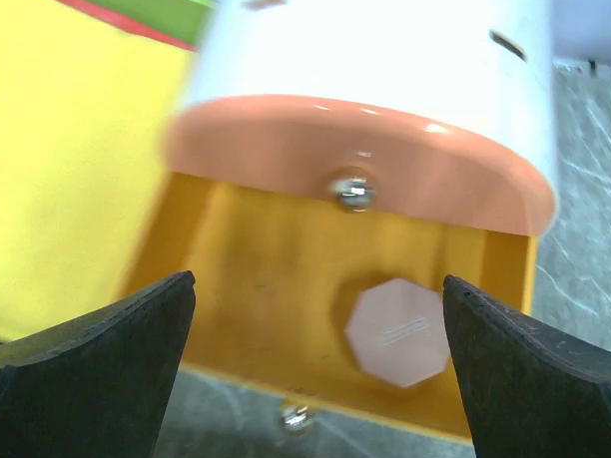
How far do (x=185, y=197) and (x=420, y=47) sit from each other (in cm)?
17.2

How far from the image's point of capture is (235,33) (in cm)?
20.4

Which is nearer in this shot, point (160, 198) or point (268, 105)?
point (268, 105)

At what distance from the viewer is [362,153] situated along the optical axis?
0.191 m

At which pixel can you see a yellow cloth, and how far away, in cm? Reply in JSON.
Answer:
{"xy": [32, 150], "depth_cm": 35.2}

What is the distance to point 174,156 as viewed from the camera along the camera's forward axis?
234 millimetres

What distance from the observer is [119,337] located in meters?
0.101

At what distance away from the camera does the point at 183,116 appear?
0.204 m

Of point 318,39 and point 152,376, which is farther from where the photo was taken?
point 318,39

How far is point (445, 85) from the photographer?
6.94 inches

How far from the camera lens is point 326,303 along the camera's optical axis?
30.0cm

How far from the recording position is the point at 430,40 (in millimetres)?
184

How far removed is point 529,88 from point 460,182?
5.5 centimetres

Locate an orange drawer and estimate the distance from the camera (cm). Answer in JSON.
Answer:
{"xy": [252, 258], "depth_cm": 31.2}

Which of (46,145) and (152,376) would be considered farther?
(46,145)

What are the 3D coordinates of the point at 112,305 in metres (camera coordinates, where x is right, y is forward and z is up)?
(-0.049, 0.114, -0.020)

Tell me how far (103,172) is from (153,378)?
270mm

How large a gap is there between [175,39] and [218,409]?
1.102 ft

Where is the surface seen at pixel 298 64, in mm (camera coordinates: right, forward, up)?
(-3, 181, 69)
